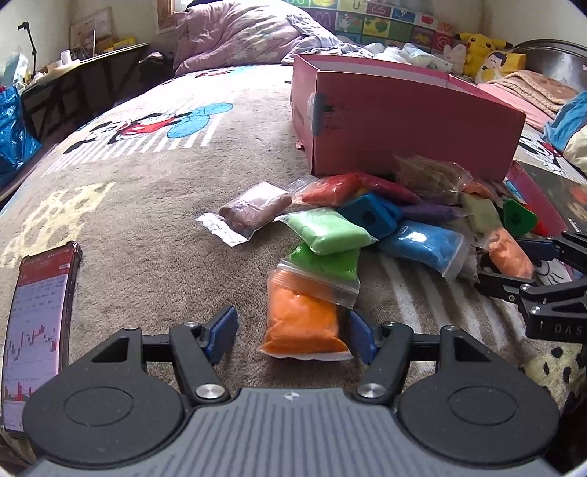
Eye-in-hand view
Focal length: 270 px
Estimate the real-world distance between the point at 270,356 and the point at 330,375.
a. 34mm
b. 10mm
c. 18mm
a.

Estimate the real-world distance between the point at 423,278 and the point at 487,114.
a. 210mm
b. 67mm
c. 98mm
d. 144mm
a.

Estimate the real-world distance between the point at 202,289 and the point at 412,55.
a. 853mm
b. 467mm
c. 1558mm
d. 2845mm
c.

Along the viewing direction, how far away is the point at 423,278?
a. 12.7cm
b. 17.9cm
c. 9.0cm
b.

